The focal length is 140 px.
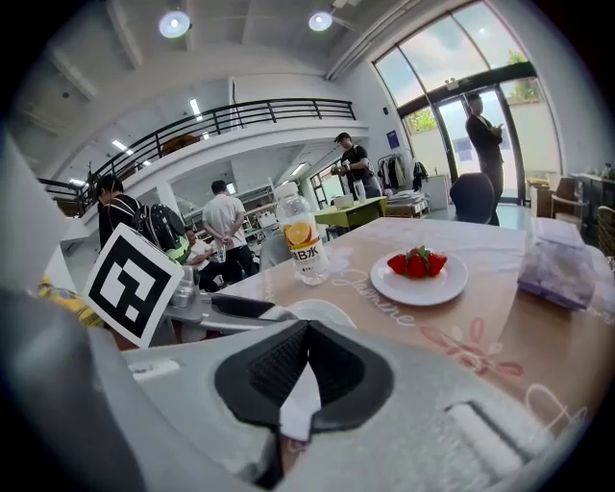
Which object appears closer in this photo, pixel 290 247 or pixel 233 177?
pixel 290 247

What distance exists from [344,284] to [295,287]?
0.343 ft

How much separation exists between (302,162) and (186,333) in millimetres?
5214

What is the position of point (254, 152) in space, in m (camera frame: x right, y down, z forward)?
(-1.141, -1.965, 2.613)

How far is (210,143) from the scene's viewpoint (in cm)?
208.9

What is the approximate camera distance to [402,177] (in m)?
3.127

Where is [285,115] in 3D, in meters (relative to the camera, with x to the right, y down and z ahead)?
(-0.545, -3.092, 2.728)

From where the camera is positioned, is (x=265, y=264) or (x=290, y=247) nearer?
(x=290, y=247)

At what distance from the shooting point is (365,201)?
1.430 meters

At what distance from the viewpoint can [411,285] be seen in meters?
0.182

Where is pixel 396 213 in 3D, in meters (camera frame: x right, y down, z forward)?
(1.922, -0.720, 2.878)

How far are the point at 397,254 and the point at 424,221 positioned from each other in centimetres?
23.3

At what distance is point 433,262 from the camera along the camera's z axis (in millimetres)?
174

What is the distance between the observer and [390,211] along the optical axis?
2965mm

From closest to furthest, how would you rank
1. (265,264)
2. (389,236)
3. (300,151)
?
(389,236) → (265,264) → (300,151)

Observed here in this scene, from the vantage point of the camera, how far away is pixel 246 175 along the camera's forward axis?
3.806m

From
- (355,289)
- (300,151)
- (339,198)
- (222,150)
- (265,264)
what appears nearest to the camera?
(355,289)

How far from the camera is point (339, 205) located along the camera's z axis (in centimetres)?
146.4

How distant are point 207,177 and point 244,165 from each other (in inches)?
38.77

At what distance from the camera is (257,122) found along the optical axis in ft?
8.343

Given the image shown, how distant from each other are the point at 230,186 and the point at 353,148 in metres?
3.737

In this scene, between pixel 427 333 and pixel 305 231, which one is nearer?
pixel 427 333

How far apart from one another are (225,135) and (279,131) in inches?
43.52
